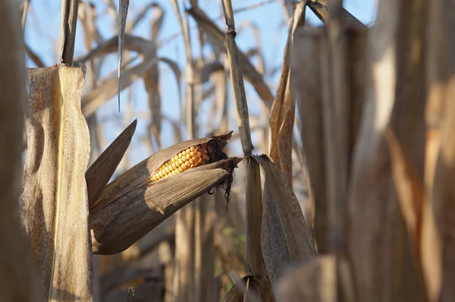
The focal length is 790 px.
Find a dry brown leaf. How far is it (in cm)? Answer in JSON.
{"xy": [58, 182], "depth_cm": 98.6}
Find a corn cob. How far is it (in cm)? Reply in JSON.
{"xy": [184, 162], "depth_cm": 104.3}
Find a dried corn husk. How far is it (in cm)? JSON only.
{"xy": [151, 197], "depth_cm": 100.6}
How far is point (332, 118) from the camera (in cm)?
71.8
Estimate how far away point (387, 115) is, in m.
0.704
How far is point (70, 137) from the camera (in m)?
0.991
